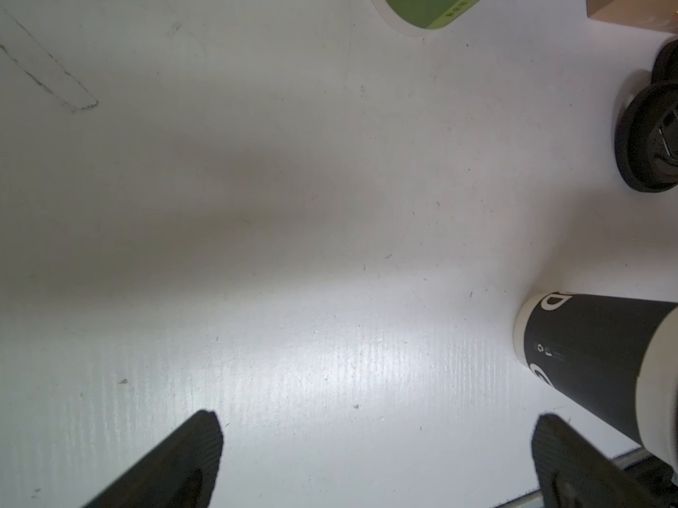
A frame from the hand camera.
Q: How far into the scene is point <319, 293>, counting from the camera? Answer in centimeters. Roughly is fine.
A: 20 centimeters
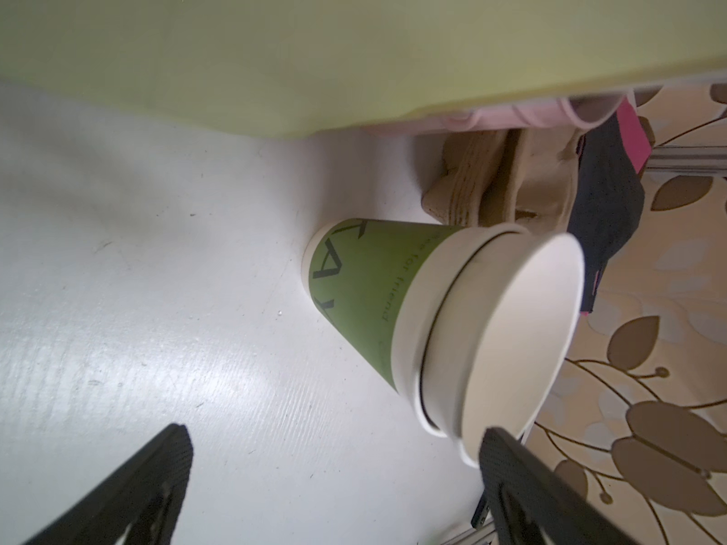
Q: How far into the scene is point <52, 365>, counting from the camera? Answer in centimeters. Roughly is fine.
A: 12 centimeters
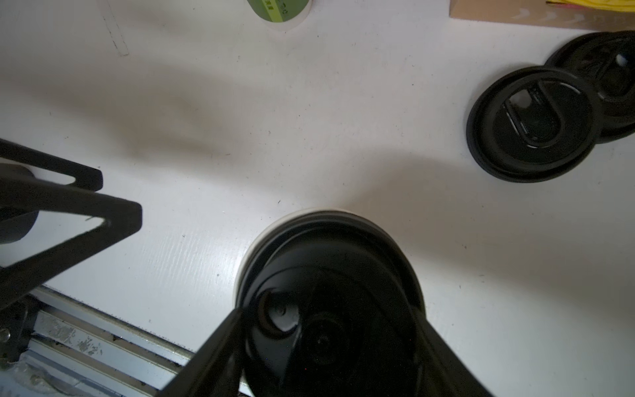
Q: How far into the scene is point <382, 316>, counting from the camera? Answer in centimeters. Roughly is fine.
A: 8 centimeters
